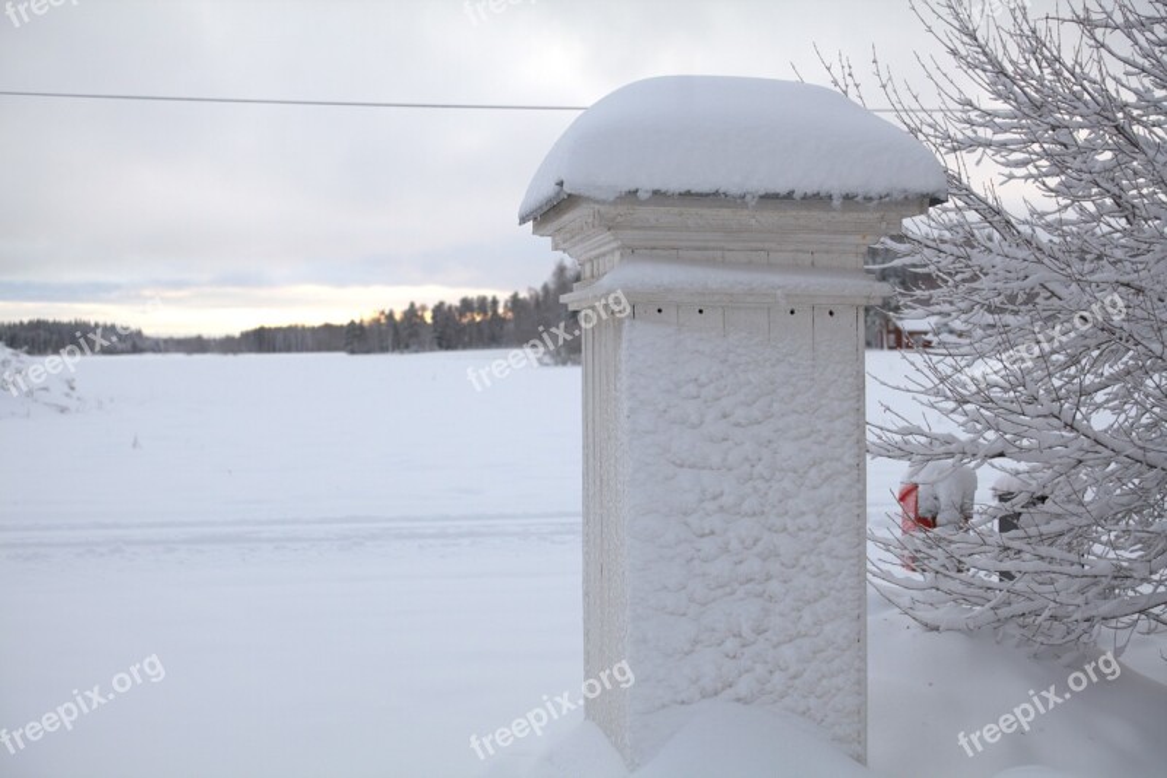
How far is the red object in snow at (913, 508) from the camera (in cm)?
542.6
